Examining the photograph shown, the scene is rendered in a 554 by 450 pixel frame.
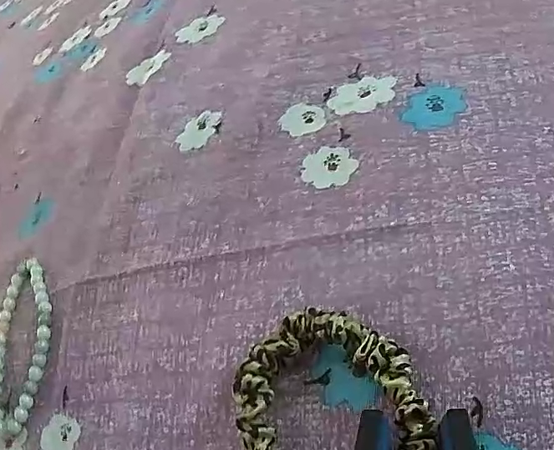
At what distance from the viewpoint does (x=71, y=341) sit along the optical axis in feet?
0.602

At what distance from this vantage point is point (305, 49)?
218 millimetres

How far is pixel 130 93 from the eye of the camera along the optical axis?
0.257 meters

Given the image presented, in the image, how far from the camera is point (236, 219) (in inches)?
7.07

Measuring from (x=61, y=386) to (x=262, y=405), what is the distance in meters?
0.088

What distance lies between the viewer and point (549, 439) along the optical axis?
0.341 ft

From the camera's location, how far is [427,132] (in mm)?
168

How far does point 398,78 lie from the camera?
0.187 m

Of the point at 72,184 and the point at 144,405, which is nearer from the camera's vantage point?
the point at 144,405

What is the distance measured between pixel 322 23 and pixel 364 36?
2.6 centimetres

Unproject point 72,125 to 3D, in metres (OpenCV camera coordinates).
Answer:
(-0.115, -0.056, 0.266)

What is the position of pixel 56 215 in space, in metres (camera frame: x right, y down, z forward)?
(-0.106, -0.007, 0.228)

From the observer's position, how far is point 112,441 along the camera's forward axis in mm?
154

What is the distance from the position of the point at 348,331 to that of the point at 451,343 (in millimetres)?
28

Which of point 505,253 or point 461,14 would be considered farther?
point 461,14

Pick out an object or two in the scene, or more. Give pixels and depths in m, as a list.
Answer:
- leopard-print scrunchie [284,376]: 0.141 m

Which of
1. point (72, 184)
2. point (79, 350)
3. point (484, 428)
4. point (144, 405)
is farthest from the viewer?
point (72, 184)

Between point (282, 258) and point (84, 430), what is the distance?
0.301 ft
